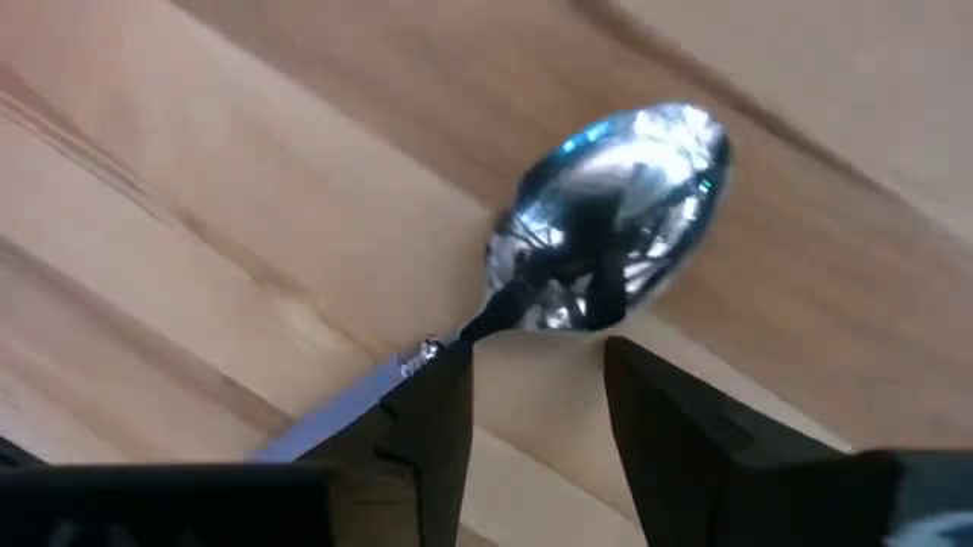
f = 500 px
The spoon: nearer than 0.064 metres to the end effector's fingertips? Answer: Yes.
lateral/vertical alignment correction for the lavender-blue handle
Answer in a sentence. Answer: Shift 0.055 metres left and 0.028 metres down.
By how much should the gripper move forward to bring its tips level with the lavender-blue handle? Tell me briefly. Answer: About 0.019 metres.
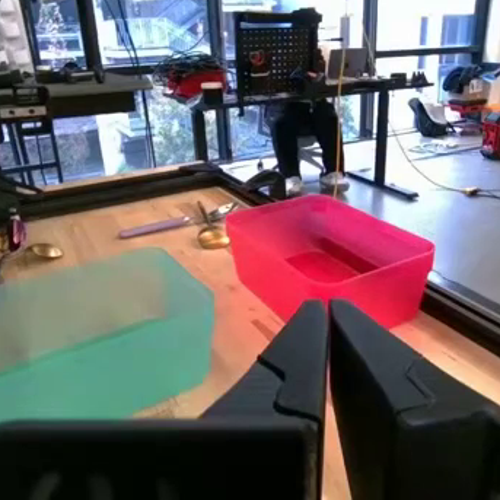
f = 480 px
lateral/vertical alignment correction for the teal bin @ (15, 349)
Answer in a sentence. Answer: Shift 0.216 metres left and 0.151 metres down.
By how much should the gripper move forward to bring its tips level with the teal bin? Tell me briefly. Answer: About 0.215 metres.
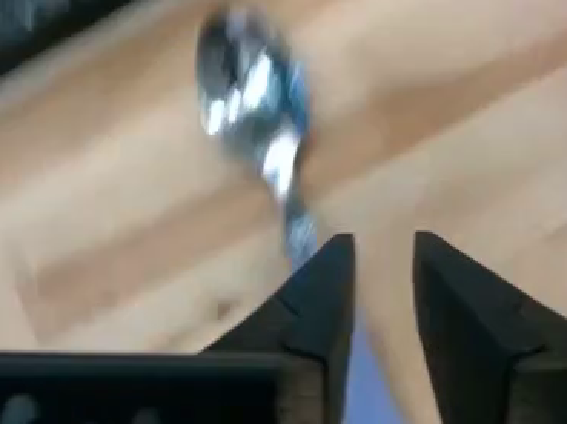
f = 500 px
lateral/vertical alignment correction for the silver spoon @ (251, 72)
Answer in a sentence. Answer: Shift 0.042 metres left and 0.028 metres up.
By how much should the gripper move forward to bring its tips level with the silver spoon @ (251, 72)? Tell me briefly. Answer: About 0.075 metres.
